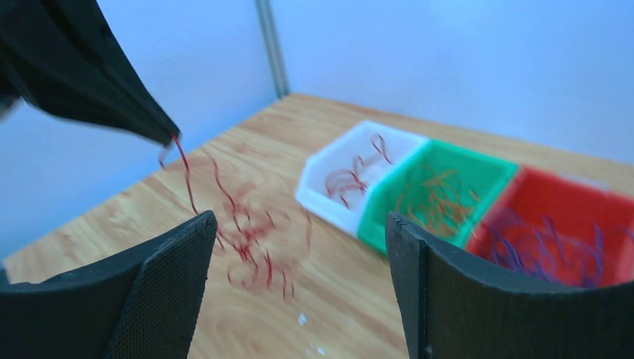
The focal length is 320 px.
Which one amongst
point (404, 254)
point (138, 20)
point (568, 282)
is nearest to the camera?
point (404, 254)

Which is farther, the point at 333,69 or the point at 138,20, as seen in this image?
the point at 333,69

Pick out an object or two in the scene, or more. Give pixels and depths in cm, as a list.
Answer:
- red bin (568, 198): 36.2 cm

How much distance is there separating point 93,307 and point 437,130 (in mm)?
645

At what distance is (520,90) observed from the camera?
52.5 cm

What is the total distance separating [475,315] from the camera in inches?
2.64

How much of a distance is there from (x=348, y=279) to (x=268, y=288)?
0.101m

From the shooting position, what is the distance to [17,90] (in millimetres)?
184

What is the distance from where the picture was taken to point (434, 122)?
0.659 m

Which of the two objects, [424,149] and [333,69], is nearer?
[424,149]

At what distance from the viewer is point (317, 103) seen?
0.821 meters

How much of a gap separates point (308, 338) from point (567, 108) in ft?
1.673

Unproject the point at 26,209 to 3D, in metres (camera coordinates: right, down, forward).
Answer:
(-0.514, 0.058, 0.569)

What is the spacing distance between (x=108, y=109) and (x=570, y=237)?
1.592ft

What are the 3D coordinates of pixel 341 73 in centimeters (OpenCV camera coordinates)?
(6.4, -24.5, 75.8)

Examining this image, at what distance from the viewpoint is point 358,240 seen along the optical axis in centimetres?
44.3

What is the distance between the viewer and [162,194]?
1.981ft

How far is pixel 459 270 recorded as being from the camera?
78 millimetres
